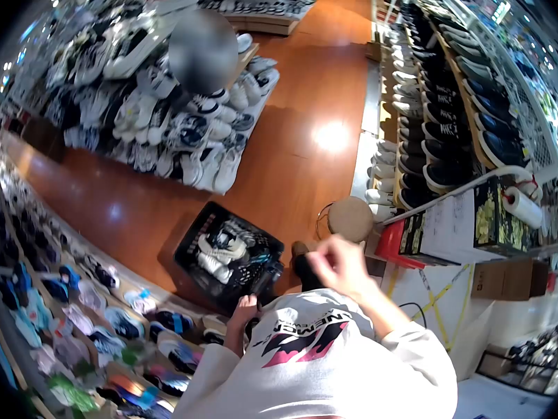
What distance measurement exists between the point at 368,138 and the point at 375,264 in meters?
0.936

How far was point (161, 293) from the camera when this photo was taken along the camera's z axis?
1072 millimetres

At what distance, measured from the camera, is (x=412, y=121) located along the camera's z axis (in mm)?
989

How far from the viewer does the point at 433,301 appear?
1177mm

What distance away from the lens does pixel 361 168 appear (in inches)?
55.97

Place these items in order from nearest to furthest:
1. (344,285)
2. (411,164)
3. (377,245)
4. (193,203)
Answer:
(344,285) → (411,164) → (377,245) → (193,203)

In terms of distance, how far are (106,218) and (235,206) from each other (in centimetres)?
149.8

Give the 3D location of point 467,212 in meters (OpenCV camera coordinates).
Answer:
(0.651, 0.013, 0.526)

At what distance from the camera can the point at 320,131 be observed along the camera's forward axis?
149.6 cm

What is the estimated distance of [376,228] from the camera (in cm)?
127.8

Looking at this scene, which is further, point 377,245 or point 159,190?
point 159,190

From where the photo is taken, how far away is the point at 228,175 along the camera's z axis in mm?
1047

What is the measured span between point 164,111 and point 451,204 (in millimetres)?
1240

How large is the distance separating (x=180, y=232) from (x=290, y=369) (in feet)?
4.153

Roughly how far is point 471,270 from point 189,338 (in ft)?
6.841

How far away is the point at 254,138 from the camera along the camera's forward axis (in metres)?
1.487

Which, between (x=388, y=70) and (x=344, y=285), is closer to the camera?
(x=344, y=285)

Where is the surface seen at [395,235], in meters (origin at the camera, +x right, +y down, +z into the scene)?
(0.700, 0.157, 1.151)

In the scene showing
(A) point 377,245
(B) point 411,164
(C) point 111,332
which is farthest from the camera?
(A) point 377,245

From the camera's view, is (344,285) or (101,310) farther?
(101,310)

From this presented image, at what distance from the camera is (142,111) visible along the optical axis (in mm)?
685

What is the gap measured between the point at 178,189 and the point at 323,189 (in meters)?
1.059

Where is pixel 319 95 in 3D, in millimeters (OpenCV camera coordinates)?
(325, -942, 1564)
